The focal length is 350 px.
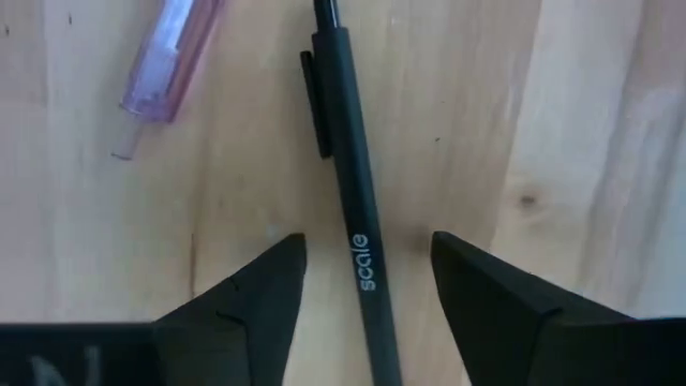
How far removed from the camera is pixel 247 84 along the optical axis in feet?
0.291

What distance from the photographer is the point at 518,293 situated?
0.068 metres

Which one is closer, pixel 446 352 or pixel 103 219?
pixel 103 219

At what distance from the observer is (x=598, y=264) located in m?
0.108

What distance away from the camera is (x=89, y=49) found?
3.20 inches

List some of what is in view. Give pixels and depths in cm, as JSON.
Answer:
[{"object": "black pen", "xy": [354, 183], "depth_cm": 9.5}]

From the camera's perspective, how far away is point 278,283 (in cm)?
7.7

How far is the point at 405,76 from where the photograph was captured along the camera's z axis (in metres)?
0.090

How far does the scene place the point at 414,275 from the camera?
108 mm

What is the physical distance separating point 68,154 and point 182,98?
0.033m

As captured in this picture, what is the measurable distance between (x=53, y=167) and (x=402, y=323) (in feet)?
0.355

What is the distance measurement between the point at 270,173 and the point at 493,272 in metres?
0.061

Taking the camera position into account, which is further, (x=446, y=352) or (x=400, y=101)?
(x=446, y=352)

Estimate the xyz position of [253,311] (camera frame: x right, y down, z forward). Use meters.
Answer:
(-0.016, 0.021, 0.062)

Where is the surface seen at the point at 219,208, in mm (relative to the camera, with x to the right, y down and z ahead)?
(-34, 4, 97)

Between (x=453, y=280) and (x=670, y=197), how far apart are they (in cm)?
7.3

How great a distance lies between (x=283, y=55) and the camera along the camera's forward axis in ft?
0.280
